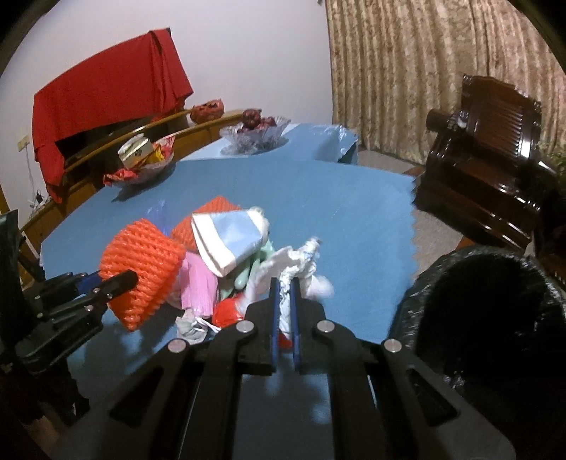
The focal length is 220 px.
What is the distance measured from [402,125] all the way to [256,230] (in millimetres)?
2137

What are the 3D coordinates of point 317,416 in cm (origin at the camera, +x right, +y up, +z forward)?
(2.9, -16.1, 13.7)

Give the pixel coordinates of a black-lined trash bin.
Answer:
(495, 304)

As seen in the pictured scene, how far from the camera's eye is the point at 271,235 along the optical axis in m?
0.346

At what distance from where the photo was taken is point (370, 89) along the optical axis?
1751 millimetres

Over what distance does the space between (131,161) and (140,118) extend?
2.808ft

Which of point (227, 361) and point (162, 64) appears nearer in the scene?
point (227, 361)

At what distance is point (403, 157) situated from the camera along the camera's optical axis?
186.4 centimetres

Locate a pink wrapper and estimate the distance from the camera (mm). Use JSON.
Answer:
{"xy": [198, 286], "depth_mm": 208}

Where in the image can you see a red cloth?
(106, 92)

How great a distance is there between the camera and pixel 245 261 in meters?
0.253

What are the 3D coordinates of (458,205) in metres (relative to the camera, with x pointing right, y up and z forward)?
(0.966, 0.146, 0.907)

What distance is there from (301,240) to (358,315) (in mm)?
148

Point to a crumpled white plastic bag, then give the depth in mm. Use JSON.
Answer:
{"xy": [297, 265], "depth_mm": 123}

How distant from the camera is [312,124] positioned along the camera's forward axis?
1003 mm

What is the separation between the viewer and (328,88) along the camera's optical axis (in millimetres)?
2093

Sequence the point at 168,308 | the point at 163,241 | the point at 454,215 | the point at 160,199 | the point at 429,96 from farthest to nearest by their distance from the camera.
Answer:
the point at 429,96
the point at 454,215
the point at 160,199
the point at 168,308
the point at 163,241

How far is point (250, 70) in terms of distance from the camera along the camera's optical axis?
5.043 ft

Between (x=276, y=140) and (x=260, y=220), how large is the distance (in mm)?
561

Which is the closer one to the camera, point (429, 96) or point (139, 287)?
point (139, 287)

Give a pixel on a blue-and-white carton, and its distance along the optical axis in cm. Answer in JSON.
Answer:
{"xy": [226, 237], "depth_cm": 23.8}

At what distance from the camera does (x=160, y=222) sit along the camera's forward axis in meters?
0.273
